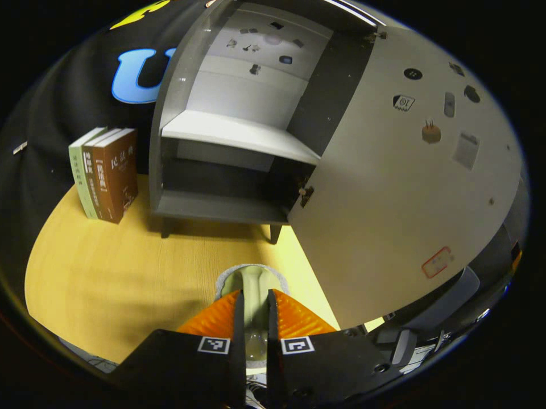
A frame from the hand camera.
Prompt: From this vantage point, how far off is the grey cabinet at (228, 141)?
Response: 0.307 meters.

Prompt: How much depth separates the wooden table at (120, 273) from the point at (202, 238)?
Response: 0.196 meters.

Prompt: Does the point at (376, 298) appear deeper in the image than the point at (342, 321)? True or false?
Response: False.

